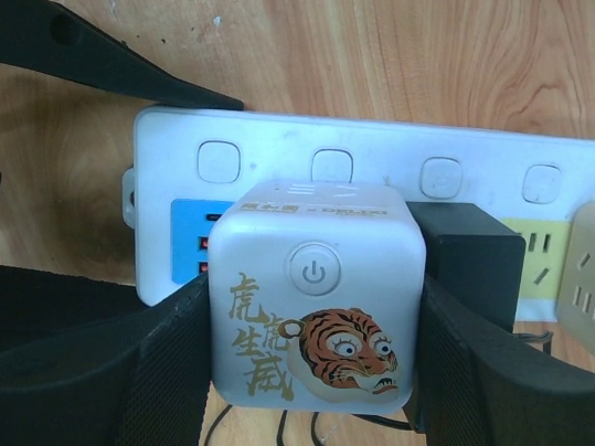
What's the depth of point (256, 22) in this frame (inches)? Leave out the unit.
7.5
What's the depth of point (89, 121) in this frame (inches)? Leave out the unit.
7.9
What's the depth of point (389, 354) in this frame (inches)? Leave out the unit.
4.9
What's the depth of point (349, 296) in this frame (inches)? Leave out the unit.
4.8
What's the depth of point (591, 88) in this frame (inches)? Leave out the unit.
7.9
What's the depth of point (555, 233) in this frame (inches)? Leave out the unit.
7.1
